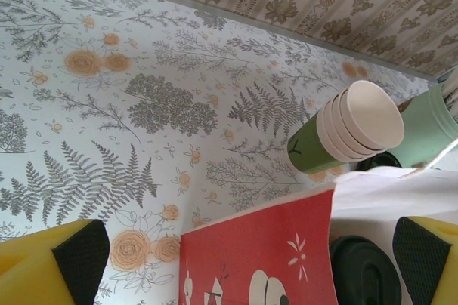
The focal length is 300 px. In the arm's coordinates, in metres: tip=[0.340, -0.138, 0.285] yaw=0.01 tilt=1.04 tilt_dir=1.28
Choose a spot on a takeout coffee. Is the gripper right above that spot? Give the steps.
Takeout coffee: at (366, 271)
Going straight down, the gripper lands at: (133, 274)
Gap right in the image ≈ 0.196 m
Gap up in the image ≈ -0.001 m
Image right, in the arm's axes = (cos(yaw), sin(yaw)) = (cos(0.01), sin(0.01)) = (1.000, 0.010)
Image up, in the arm's axes = (-sin(yaw), cos(yaw)) = (-0.010, 1.000)
Move = gap right * image right + gap up * image up = 0.196 * (1.000, 0.010) + (-0.001) * (-0.010, 1.000) = (0.196, 0.001) m
Goal = tip + move = (0.340, -0.138) + (0.196, 0.001) = (0.536, -0.137) m
Distance to move = sqrt(0.196^2 + 0.001^2) = 0.196 m
Lined up (within 0.02 m)? 0.196 >= 0.02, so no
